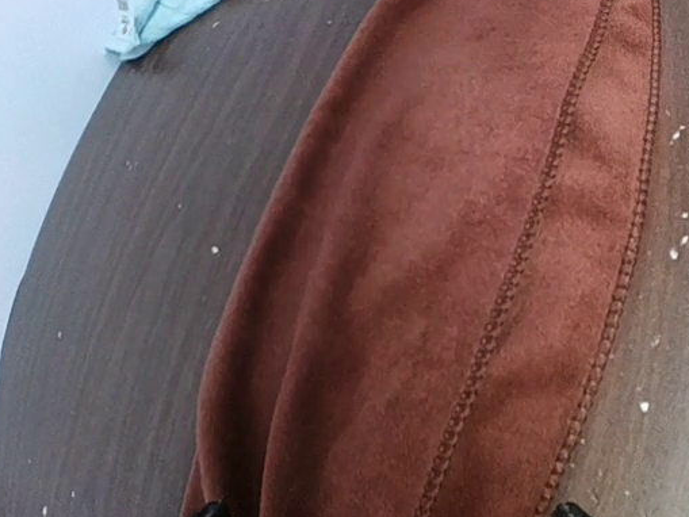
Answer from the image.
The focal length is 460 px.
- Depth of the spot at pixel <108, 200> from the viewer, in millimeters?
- I'd estimate 328 mm.
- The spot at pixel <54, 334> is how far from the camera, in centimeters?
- Looks like 31.3 cm.
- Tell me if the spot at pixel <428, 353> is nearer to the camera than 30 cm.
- Yes.
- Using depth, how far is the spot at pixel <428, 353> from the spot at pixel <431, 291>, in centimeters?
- About 2.3 cm.
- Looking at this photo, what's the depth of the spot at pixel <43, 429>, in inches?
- Somewhere near 11.3 in.
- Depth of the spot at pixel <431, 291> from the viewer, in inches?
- It's 6.5 in away.
